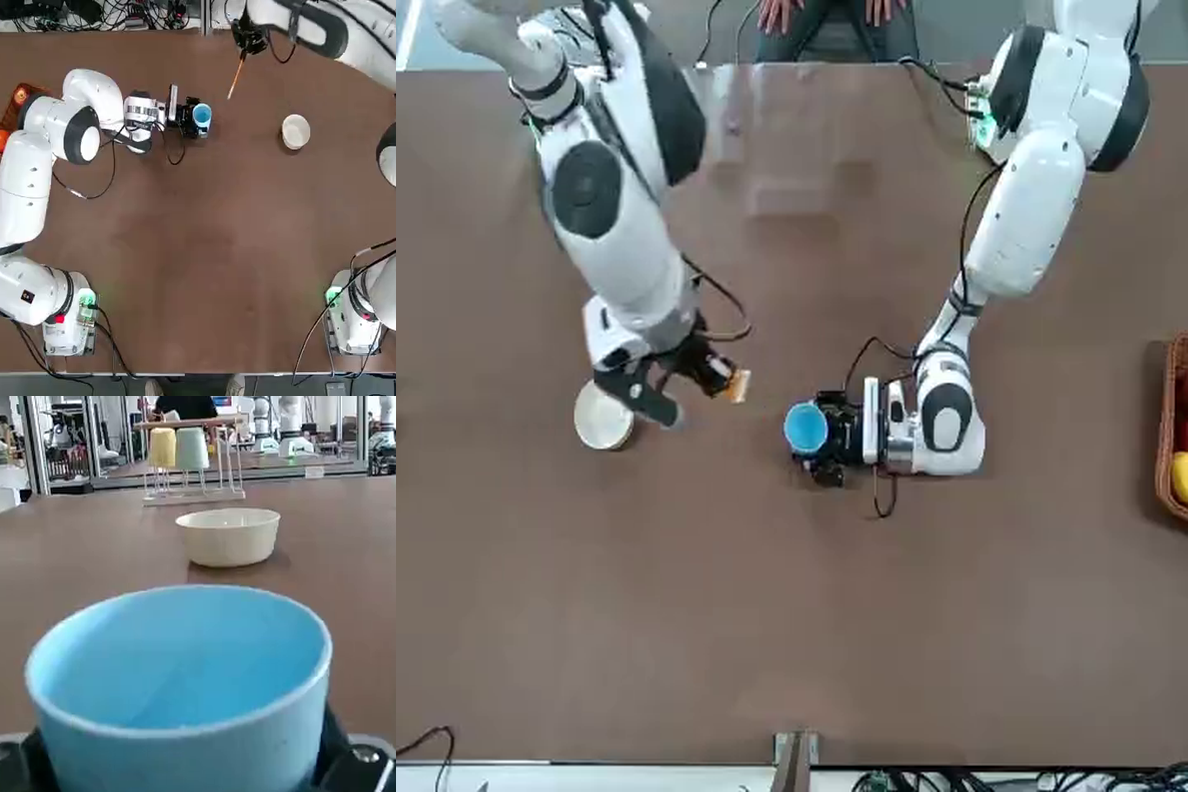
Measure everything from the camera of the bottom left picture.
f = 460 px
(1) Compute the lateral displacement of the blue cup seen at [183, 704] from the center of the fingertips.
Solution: 0.2 inches left
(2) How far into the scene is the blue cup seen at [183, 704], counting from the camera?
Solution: 6.1 inches
